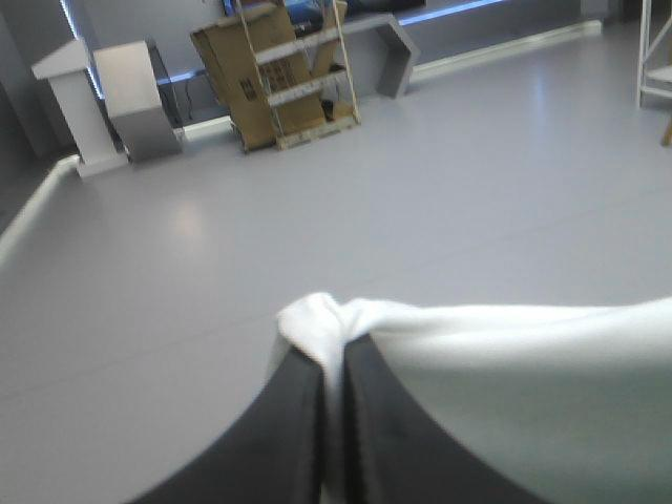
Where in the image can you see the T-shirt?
[524,366]

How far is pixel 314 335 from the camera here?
10.9 cm

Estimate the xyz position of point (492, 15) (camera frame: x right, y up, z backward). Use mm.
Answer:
(1627, 2134, -5287)

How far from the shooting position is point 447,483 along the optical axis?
2.44 inches

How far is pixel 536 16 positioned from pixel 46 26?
4.80 meters

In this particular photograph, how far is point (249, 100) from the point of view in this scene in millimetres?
3953

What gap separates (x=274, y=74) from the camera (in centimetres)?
386.5

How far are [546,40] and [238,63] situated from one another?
328.8cm

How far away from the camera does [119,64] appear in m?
4.32

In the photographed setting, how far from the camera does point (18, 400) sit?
6.518 feet

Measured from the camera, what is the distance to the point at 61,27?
487.0 cm

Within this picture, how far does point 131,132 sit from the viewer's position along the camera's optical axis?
4.43 metres

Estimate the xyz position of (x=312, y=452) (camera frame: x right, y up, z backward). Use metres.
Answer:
(-0.003, -0.032, -0.074)

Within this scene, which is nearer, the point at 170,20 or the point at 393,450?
the point at 393,450

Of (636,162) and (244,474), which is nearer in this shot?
(244,474)

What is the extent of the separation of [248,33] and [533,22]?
3.33 meters

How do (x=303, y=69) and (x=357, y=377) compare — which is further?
(x=303, y=69)

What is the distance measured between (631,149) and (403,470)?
3121 millimetres
